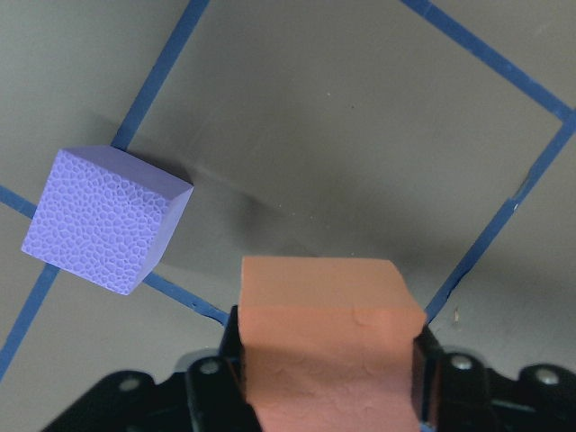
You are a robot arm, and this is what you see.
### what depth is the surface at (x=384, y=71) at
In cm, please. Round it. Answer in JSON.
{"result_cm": 26}

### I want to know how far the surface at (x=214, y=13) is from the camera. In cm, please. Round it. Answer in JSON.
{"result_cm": 25}

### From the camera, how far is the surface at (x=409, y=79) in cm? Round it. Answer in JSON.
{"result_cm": 26}

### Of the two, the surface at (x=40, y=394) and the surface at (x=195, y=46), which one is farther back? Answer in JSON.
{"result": "surface at (x=40, y=394)"}

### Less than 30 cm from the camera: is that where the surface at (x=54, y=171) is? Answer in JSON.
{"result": true}

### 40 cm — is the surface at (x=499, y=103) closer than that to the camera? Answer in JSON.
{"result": true}

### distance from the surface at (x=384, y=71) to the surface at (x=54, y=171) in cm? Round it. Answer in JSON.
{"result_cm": 20}

